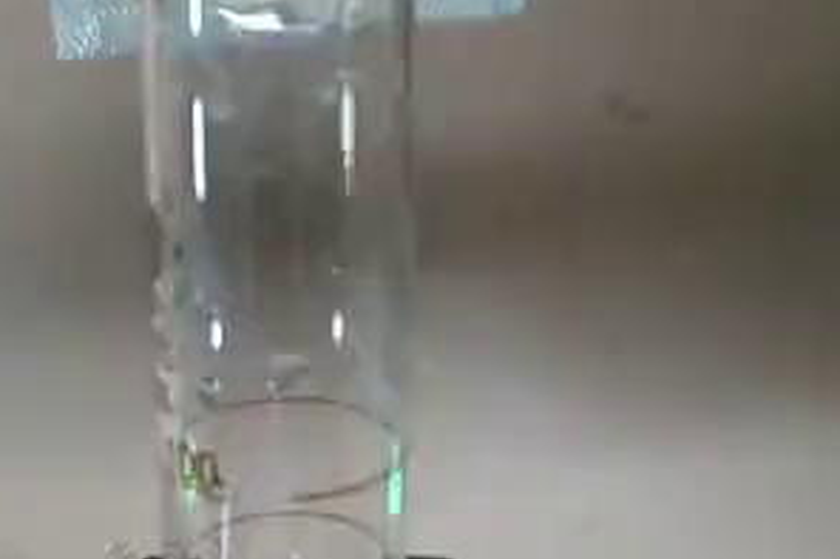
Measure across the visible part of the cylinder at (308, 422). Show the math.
Actual size ≈ 2.8 cm
Edge pixels: (163, 422), (404, 422)
Size in pixels = 404 − 163 = 241 px
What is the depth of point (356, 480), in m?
0.128
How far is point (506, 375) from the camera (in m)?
0.481
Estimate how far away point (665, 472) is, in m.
0.504
